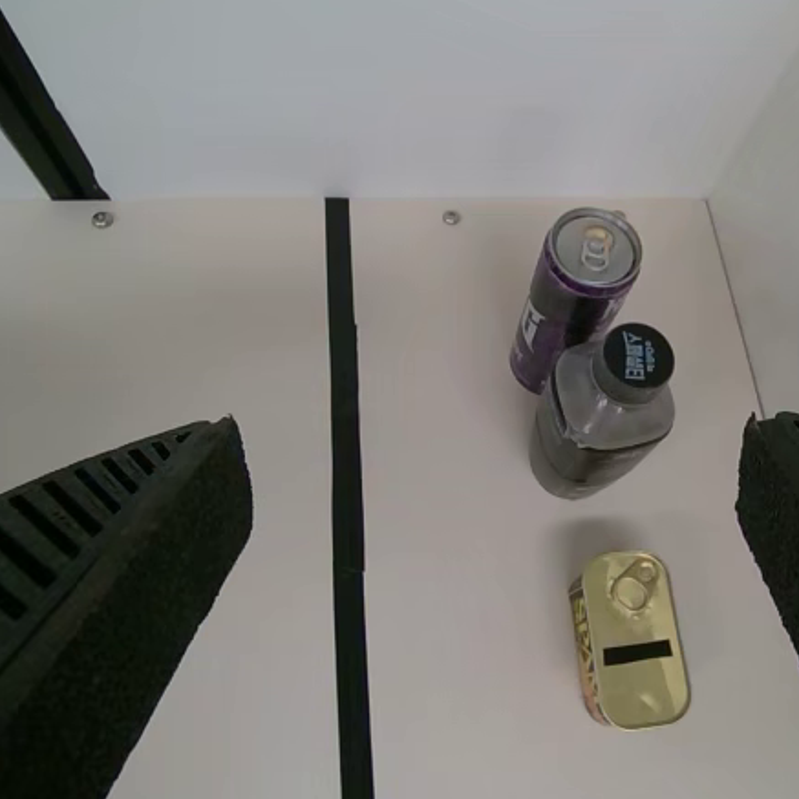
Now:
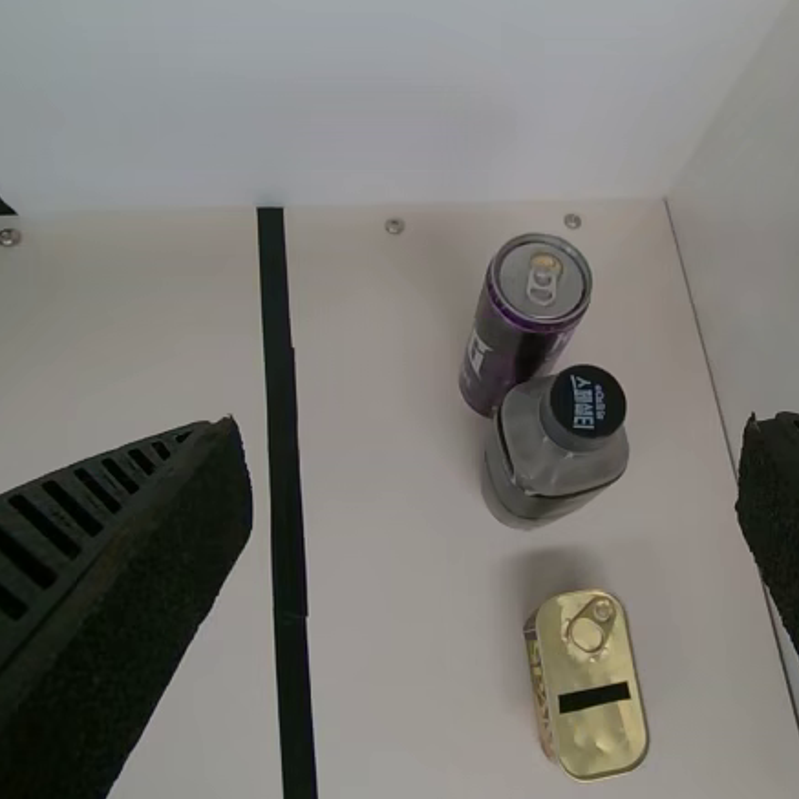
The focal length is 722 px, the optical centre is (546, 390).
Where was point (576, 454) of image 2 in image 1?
[626, 408]
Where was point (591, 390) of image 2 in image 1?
[642, 345]
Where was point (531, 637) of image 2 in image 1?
[576, 596]
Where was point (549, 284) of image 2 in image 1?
[602, 253]
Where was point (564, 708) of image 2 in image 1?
[608, 661]
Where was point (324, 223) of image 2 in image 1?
[386, 214]
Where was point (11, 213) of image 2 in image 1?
[106, 198]
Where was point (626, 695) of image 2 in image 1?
[668, 652]
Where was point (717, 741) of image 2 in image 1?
[756, 710]
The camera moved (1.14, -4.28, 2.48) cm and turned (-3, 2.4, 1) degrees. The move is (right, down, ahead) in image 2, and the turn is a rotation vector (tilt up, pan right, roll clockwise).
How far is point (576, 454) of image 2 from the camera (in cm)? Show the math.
Same point in image 1: (626, 408)
Lens distortion: small
With the camera's turn undone = (626, 408) rotated by (3, -2.4, -1) degrees = (595, 369)
Disparity in y = 369 - 454 = -85 px
Pixels from centre = 369 - 390 = -21 px
Depth = (focal length · move down - pixels from centre · move ahead) / disparity = (722 · (-4.28) - (-21) · 2.48) / (-85) = (-3090.16 - (-52.08)) / (-85) = -3038.08 / (-85) = 35.7 cm
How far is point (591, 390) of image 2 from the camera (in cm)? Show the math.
Same point in image 1: (642, 345)
Lens distortion: small
With the camera's turn undone = (642, 345) rotated by (3, -2.4, -1) degrees = (611, 306)
Disparity in y = 306 - 390 = -84 px
Pixels from centre = 306 - 390 = -84 px
Depth = (focal length · move down - pixels from centre · move ahead) / disparity = (722 · (-4.28) - (-84) · 2.48) / (-84) = (-3090.16 - (-208.32)) / (-84) = -2881.84 / (-84) = 34.3 cm
